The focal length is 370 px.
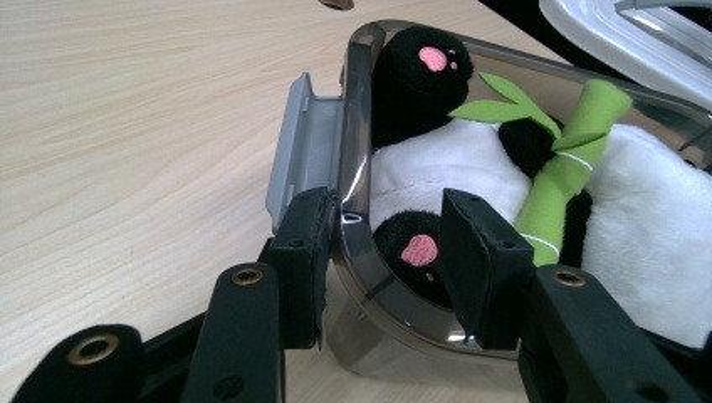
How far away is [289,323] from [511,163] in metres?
0.139

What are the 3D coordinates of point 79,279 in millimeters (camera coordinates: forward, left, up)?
(199, 152, -43)

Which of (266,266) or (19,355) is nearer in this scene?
(266,266)

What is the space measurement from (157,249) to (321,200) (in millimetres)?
169

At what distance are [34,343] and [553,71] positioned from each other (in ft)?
1.006

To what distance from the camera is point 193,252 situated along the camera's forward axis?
0.733ft

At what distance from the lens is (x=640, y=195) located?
173 mm

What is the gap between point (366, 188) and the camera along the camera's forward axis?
109mm

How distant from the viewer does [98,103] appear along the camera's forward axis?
0.273 m

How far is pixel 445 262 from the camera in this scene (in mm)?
98

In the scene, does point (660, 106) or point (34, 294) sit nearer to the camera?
point (34, 294)

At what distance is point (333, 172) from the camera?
0.127m

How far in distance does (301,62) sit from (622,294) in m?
0.323

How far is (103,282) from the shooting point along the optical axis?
0.201 meters

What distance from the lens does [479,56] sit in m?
0.199

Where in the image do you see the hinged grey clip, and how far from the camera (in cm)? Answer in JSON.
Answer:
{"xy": [301, 146], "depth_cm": 15.4}

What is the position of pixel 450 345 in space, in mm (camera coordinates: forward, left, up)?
(88, -23, -35)

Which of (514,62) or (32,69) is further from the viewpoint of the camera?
(32,69)
